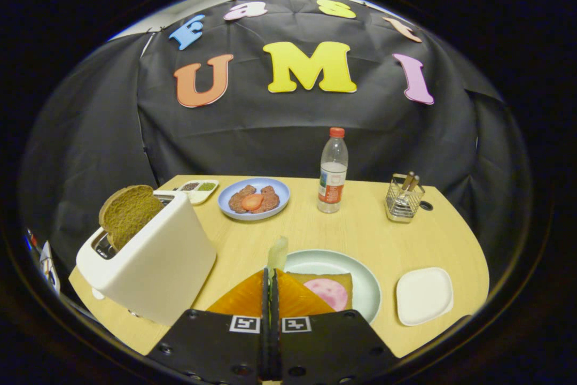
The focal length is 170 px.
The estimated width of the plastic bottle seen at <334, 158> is 6cm.
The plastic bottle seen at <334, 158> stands 23cm high.
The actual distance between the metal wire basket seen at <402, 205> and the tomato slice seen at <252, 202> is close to 41cm.
